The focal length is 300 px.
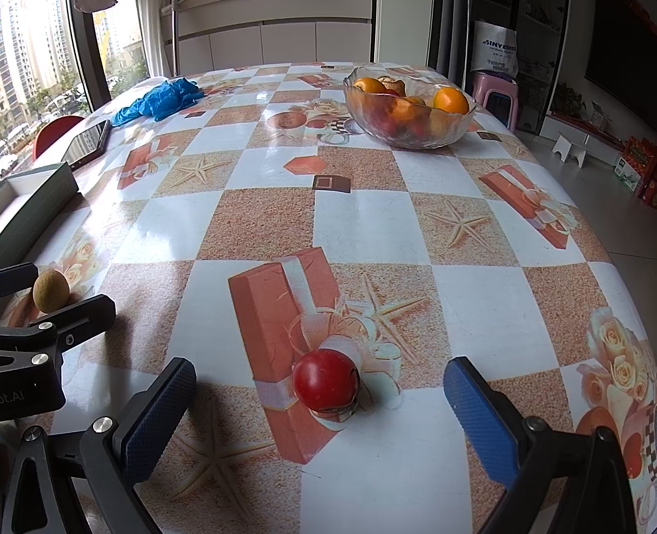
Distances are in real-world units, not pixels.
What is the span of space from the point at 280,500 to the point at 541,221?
23.6 cm

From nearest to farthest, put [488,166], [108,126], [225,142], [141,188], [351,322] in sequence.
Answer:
[351,322] → [141,188] → [488,166] → [225,142] → [108,126]

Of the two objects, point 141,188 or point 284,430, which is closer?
point 284,430

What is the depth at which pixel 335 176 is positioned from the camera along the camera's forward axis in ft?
0.673

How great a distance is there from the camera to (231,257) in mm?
153

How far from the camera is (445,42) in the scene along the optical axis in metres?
1.081

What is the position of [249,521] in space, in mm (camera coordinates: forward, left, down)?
(72, 27, 89)

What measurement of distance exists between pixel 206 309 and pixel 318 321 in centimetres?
5.4

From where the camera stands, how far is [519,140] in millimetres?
277

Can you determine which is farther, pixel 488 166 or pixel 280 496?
pixel 488 166

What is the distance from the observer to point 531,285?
0.470 ft

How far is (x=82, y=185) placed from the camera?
0.729ft

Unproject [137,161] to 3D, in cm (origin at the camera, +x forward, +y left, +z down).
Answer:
(23.9, 19.2, -11.0)

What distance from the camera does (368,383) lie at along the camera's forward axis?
0.363 feet

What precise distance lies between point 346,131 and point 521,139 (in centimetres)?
217.8

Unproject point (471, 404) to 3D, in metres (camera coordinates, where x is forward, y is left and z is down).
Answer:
(0.082, -0.048, 0.045)

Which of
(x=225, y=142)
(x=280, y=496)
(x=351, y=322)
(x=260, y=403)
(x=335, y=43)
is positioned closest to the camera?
(x=280, y=496)

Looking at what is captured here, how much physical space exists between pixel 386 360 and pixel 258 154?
0.194 meters

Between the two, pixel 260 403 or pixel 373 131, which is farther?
pixel 373 131

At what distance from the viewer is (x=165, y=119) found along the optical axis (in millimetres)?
318

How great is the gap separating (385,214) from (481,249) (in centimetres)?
6.3

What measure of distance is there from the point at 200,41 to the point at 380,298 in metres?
1.752

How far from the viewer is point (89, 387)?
98 mm
